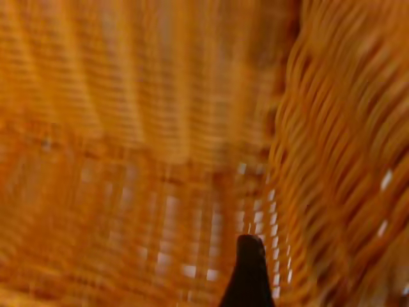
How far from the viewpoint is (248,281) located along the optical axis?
0.313ft

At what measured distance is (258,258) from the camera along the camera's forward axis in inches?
4.23

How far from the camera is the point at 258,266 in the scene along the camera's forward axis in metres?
0.103
